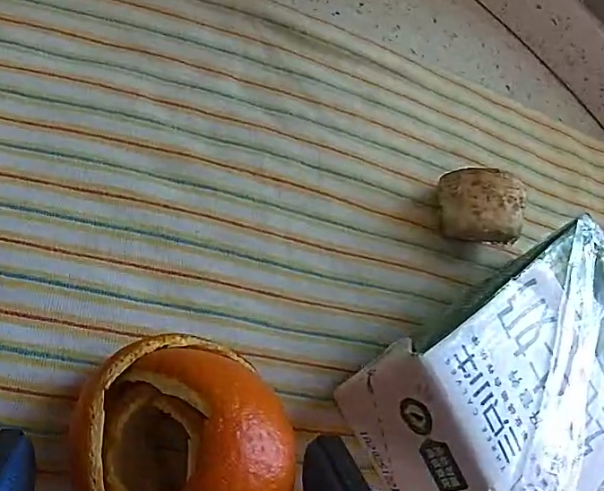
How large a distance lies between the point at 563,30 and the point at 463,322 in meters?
0.252

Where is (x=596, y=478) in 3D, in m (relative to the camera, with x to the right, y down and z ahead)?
(0.082, 0.057, 0.124)

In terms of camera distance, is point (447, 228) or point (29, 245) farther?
point (447, 228)

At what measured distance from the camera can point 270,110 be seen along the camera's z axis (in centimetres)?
17.2

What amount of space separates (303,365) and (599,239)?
0.109 meters

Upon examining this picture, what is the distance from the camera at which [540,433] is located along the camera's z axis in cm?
12.1

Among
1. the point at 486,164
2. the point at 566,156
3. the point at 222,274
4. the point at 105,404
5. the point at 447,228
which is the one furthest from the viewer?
the point at 566,156

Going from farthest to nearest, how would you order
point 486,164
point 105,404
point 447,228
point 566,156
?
1. point 566,156
2. point 486,164
3. point 447,228
4. point 105,404

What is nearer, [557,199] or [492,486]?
[492,486]

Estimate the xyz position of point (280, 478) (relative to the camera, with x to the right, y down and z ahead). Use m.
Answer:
(-0.003, 0.043, 0.097)

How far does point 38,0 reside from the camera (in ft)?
0.485

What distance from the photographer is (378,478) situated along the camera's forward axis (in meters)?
0.140

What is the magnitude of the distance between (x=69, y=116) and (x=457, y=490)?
0.447 feet

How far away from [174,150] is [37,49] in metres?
0.052

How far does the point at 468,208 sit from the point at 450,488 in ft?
0.296

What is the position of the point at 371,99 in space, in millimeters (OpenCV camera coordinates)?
(26, -52, 195)

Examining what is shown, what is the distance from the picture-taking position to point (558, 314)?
0.142 metres

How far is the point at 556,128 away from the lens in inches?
9.88

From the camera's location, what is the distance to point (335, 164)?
175 millimetres

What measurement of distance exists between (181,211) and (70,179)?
0.030 m

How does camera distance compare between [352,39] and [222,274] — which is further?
[352,39]

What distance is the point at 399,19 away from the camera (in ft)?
0.829

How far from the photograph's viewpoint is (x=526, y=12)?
0.294 meters
